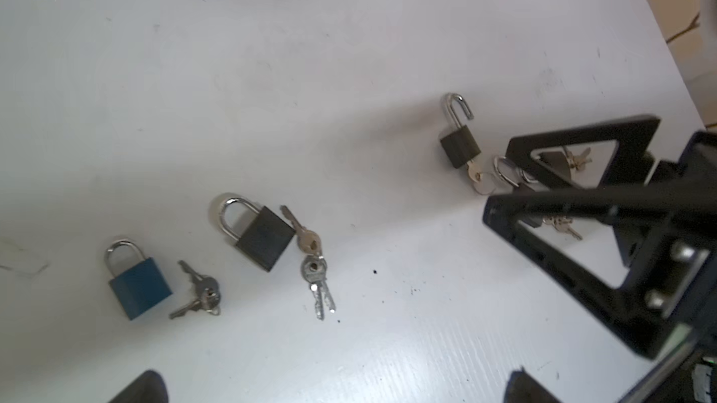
in this photo, which way does the black padlock at pixel 265,238 have to slide to end up at the black lock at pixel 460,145: right or left?
=> right
If the black lock stays put, does the blue padlock at pixel 141,288 need a nudge closer to the camera or farther from the camera to meet it?
=> farther
From the gripper, is the blue padlock at pixel 141,288 toward the left or right edge of the image?
=> left
Tell me if the gripper is on the right or left side of the key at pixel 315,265 as shown in the photo.
=> right
To head to the black lock, should the blue padlock at pixel 141,288 move down or up in the image?
=> up
If the camera-carrying gripper advances 4 in, do the fingertips stop short of the point even with the key? Yes or no?
=> yes
Which vertical direction in the image is the black lock from the black padlock at pixel 265,238? Answer up or down.
=> up
Hey, if I nudge the gripper 8.6 in forward, are the fingertips going to end up short of the black padlock at pixel 265,238? Yes or no?
=> no
